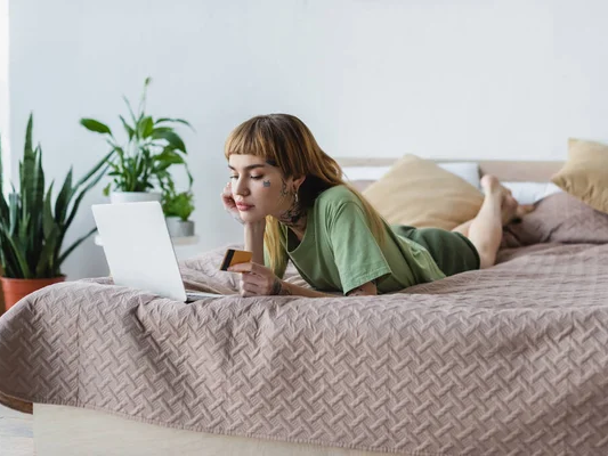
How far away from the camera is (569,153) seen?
3.18 metres

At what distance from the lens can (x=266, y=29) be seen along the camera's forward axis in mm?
3773

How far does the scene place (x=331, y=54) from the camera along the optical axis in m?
3.70

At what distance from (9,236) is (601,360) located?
2.77 metres

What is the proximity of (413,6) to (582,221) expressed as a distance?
128 centimetres

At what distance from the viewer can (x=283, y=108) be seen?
12.4 ft

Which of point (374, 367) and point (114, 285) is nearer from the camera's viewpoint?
point (374, 367)

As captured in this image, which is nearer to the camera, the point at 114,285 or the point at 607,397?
the point at 607,397

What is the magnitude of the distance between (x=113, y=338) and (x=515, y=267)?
50.8 inches

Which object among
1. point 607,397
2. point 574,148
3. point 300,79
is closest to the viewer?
point 607,397

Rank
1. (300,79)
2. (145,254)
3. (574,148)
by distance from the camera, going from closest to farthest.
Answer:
(145,254) < (574,148) < (300,79)

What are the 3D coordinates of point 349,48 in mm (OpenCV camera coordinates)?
(209, -821, 3672)

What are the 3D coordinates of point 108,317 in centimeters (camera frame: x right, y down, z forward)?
(-38, 18, 158)

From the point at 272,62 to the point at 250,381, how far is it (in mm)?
2535

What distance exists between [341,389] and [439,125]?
2332mm

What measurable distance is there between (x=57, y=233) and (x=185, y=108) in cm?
88

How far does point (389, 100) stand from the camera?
364cm

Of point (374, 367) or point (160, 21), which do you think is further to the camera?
point (160, 21)

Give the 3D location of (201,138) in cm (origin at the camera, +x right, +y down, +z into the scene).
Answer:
(-50, -43, 390)

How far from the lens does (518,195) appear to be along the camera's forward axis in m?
3.19

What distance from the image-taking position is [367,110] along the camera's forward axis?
12.1 ft

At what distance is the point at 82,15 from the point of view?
400 cm

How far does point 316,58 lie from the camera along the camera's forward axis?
372cm
